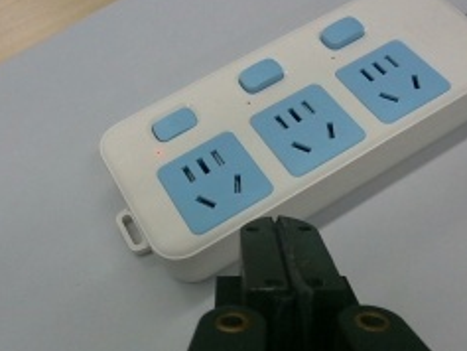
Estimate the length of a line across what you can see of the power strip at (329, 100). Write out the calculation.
Actual span ≈ 17.5 cm
Edge pixels: (118, 225), (466, 20)
Span in the image = √((466 − 118)² + (225 − 20)²) = 404 px
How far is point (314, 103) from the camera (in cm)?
17.1
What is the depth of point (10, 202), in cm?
20.3
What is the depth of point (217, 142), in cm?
16.8
